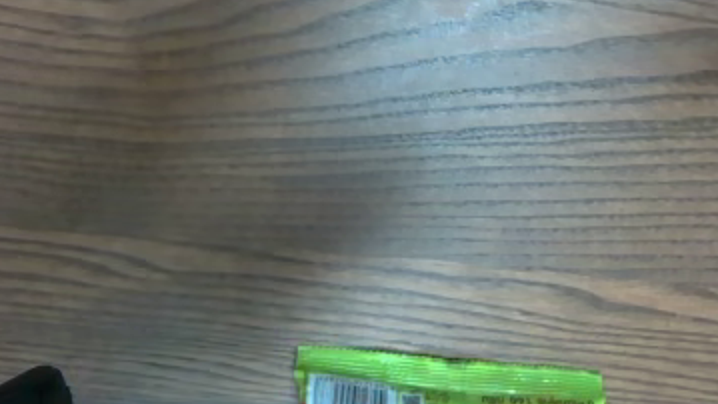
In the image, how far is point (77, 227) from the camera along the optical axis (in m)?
0.28

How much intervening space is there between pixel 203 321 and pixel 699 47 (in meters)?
0.25

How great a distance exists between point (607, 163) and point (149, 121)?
198 mm

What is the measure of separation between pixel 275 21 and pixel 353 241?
9.8 centimetres

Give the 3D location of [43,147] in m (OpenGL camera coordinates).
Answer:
(-0.128, 0.023, -0.271)

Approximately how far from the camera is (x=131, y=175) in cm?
27.5

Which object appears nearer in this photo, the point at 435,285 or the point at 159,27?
the point at 159,27

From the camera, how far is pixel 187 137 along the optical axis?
0.27m

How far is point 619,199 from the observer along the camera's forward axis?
0.29 m

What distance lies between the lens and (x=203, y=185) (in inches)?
10.94

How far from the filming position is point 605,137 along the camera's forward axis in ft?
0.93

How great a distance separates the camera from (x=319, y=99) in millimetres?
273

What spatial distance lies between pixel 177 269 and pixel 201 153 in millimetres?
51

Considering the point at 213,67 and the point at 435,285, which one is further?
the point at 435,285

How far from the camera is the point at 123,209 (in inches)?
10.95

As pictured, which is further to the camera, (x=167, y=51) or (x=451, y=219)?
(x=451, y=219)

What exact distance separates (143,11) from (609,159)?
0.21 metres

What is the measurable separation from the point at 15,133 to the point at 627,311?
0.28 metres

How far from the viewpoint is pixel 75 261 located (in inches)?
11.09

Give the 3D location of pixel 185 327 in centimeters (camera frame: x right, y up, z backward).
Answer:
(-7.5, -5.4, -29.0)

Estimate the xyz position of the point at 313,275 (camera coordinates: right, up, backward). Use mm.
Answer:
(-20, -32, -288)
